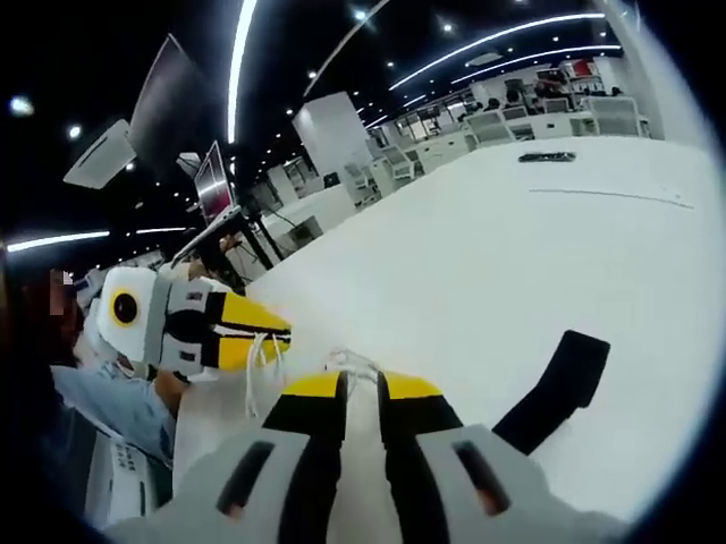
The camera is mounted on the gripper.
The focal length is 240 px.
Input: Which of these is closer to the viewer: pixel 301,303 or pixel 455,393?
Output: pixel 455,393
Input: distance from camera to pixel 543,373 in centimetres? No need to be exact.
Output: 13 cm
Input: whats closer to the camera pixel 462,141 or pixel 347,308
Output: pixel 347,308
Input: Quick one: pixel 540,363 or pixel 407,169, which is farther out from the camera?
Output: pixel 407,169
